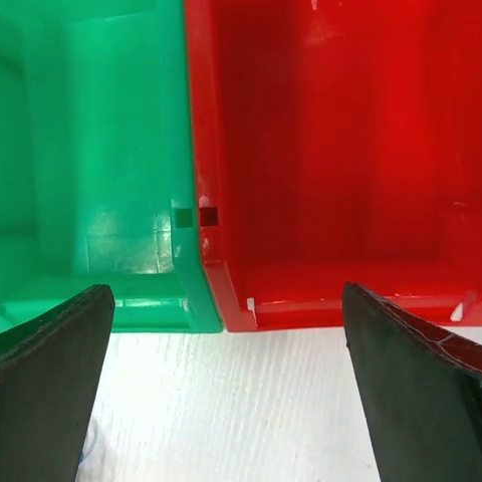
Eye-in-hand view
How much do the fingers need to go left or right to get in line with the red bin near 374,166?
7.6 centimeters right.
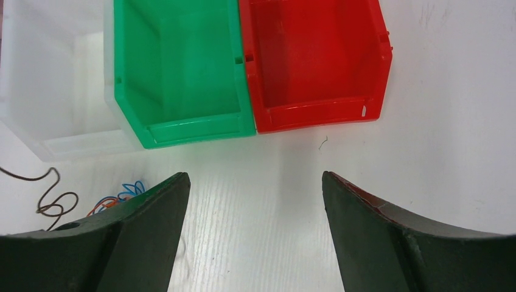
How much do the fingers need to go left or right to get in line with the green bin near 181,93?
8.8 centimeters left.
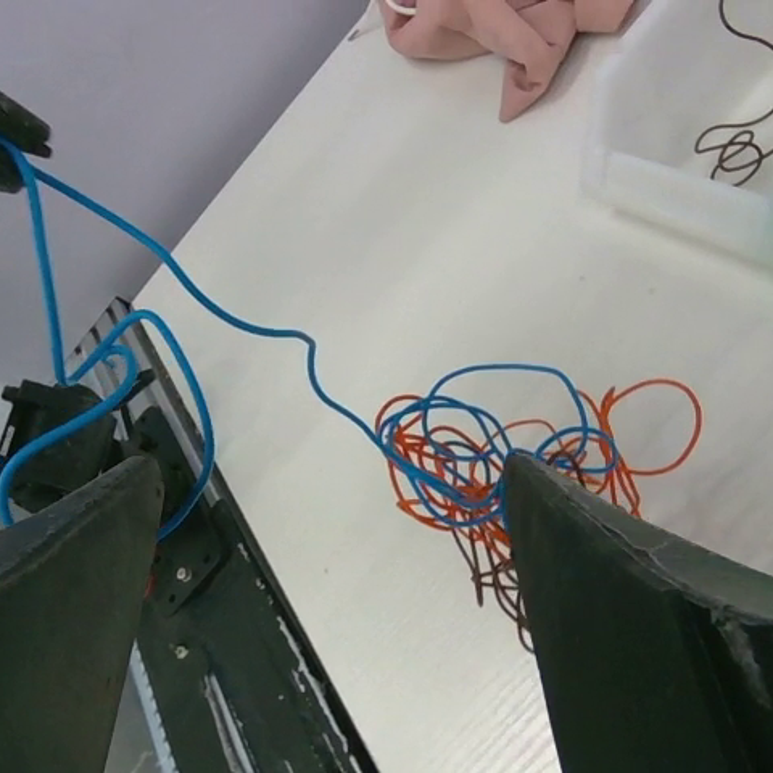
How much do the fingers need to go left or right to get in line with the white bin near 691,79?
19.7 centimeters right.
